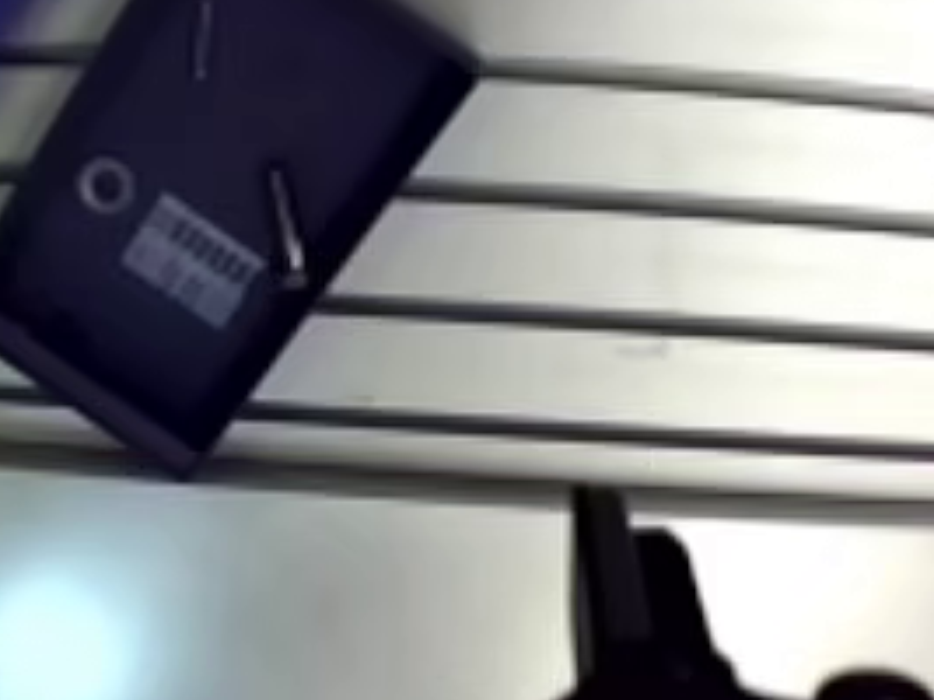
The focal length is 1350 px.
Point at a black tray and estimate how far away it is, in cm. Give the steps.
Position in the image: (260, 71)
Endpoints: (73, 88), (332, 274)
Size in the image = √((332 - 73)² + (274 - 88)²) = 319 px
Actual size ≈ 12.7 cm
Depth = focal length · actual size / size in the image = 1350 · 12.7 / 319 = 53.7 cm
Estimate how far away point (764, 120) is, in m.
0.511
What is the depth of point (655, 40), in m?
0.502
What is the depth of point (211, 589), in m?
0.588
